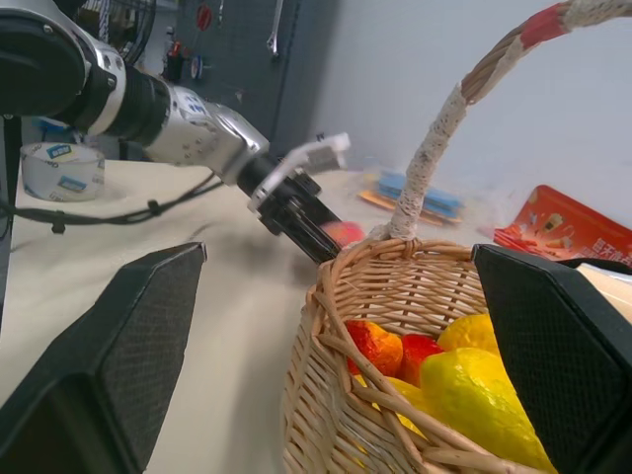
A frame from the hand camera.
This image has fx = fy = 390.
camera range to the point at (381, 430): 5.4 in
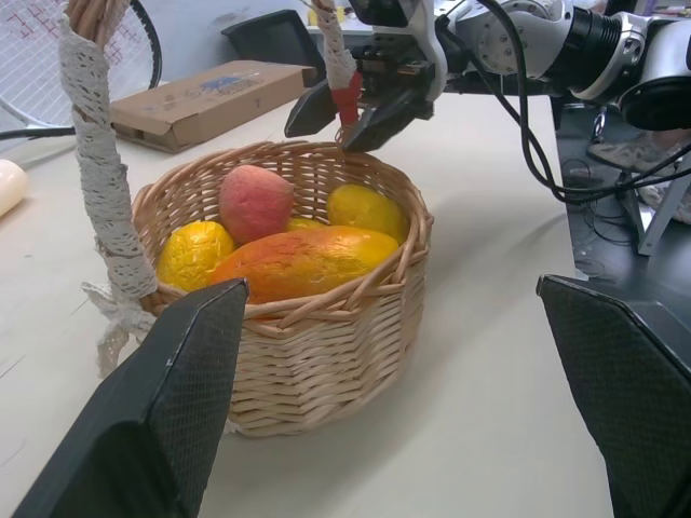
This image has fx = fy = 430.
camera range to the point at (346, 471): 9.2 in
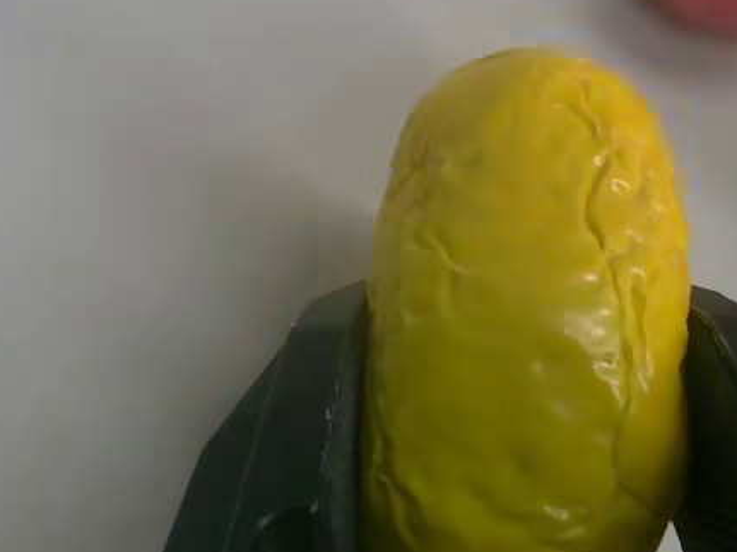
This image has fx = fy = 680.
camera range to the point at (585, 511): 2.5 in
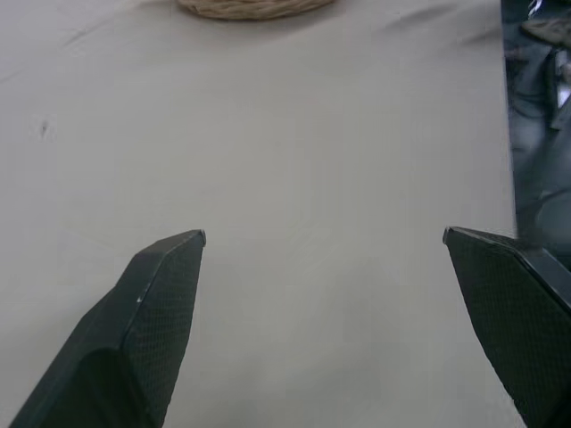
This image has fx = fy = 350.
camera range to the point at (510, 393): 2.8 in
